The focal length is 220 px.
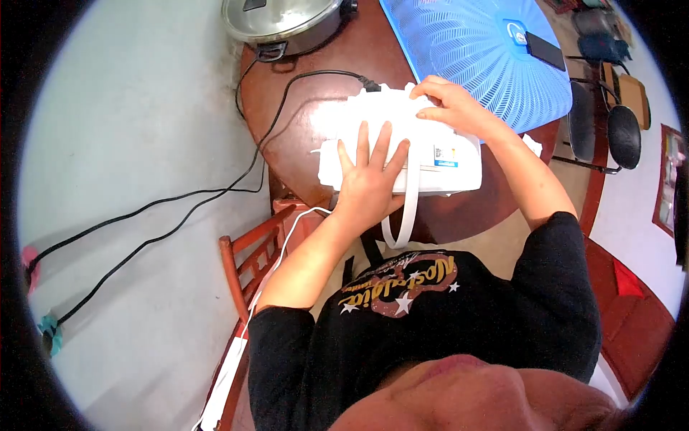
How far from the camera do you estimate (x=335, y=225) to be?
316mm

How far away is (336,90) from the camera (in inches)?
28.64

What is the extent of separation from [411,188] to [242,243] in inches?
24.48

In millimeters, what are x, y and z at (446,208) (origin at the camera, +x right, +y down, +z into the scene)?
(292, -24, 669)

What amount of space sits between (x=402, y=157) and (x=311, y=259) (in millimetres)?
202

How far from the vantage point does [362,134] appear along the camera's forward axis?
32.1 cm

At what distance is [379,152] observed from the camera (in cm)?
30.8

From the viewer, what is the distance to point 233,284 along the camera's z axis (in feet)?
1.949

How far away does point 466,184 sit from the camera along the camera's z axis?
1.175 feet

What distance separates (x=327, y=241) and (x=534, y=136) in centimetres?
74.8

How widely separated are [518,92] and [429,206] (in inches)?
17.74

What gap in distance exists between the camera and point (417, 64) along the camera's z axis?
1.478 feet

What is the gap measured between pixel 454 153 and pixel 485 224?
43.4 cm

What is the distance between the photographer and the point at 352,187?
31.6cm

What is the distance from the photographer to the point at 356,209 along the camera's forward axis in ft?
1.023

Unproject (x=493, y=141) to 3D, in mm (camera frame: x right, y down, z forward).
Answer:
(203, -110, 264)

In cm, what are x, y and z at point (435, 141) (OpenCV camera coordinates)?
(12.8, -12.0, 32.5)
